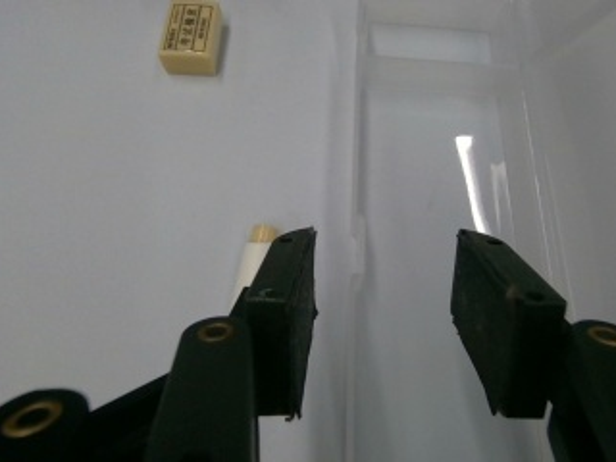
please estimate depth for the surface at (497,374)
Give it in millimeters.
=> Estimated at 74 mm.
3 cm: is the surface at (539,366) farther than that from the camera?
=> Yes.
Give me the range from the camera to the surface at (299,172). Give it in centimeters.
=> 17.9 cm from the camera.
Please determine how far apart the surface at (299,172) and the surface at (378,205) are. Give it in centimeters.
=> They're about 3.6 cm apart.
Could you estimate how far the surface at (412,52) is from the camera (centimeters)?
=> Maybe 20.1 cm.
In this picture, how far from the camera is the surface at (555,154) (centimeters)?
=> 17.9 cm or so.
